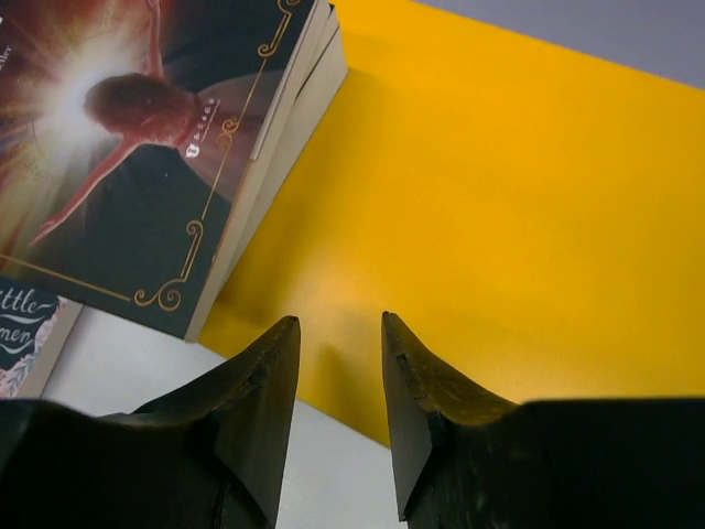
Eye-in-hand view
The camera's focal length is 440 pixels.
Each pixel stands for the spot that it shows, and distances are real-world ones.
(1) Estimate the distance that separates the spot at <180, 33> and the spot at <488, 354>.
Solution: About 181 mm.
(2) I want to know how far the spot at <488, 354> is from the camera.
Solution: About 175 mm.
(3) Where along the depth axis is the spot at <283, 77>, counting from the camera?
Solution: About 168 mm.
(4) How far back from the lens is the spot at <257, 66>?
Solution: About 168 mm.
